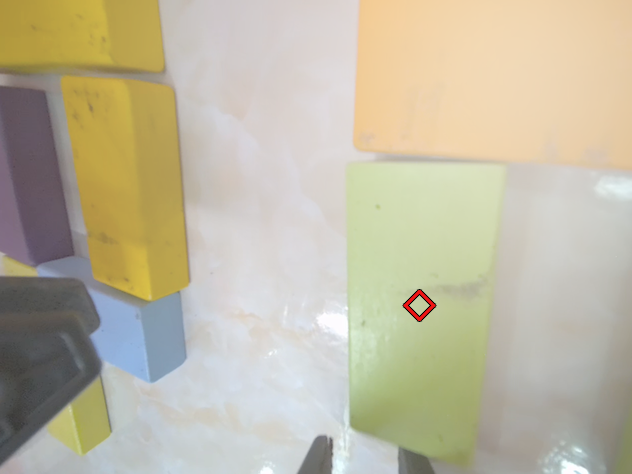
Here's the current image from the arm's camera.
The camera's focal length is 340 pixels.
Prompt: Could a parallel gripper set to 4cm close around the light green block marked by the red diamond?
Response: Yes.

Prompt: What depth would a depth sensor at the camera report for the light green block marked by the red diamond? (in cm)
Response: 6.8cm.

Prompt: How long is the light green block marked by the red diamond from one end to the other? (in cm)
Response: 5.9cm.

